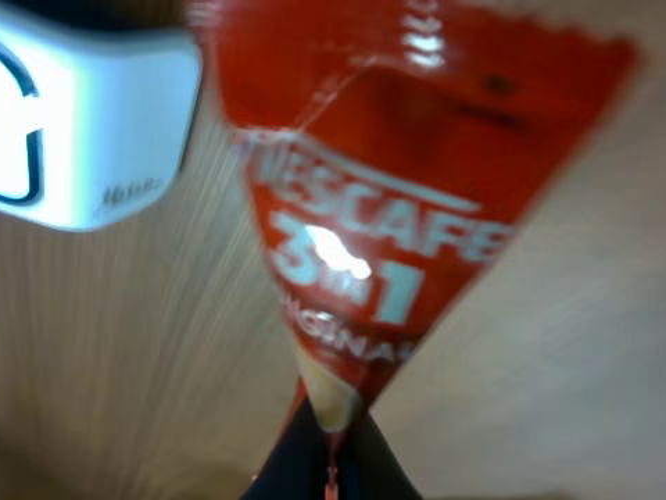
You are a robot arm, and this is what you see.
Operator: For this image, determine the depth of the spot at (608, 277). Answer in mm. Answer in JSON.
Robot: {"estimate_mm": 185}
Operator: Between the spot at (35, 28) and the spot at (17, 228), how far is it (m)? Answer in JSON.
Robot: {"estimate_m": 0.244}
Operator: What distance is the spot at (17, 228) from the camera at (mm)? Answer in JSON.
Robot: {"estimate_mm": 336}
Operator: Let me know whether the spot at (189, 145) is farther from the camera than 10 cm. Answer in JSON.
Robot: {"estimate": true}
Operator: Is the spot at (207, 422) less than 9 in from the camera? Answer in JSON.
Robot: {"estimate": false}
